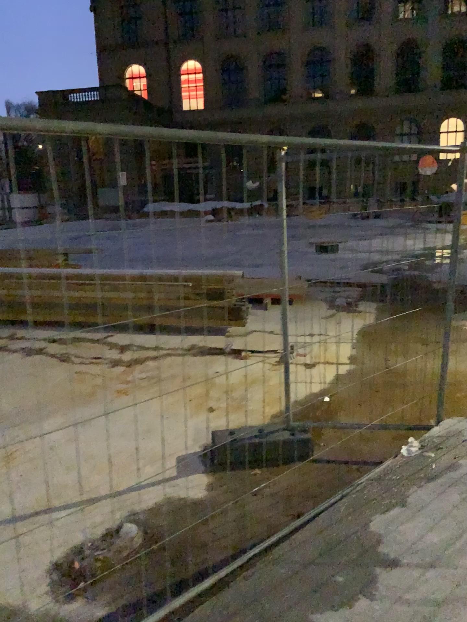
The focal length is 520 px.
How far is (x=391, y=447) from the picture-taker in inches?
128

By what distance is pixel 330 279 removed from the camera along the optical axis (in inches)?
98.7

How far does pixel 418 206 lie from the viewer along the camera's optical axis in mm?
2887

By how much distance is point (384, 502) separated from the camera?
255cm

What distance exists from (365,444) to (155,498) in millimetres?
1339

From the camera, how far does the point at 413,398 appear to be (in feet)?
10.7

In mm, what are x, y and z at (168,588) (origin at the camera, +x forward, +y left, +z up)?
(2301, 287, -1264)

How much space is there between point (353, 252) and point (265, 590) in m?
1.55

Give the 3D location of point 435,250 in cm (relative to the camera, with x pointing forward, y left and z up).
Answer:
(297, -117, 31)

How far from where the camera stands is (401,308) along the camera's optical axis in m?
2.98

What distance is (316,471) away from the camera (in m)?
3.06

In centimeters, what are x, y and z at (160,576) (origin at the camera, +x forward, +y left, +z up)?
(238, 33, -125)

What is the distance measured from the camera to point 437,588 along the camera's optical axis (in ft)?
6.57

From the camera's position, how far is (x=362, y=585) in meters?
2.04

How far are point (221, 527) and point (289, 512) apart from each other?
0.39 m
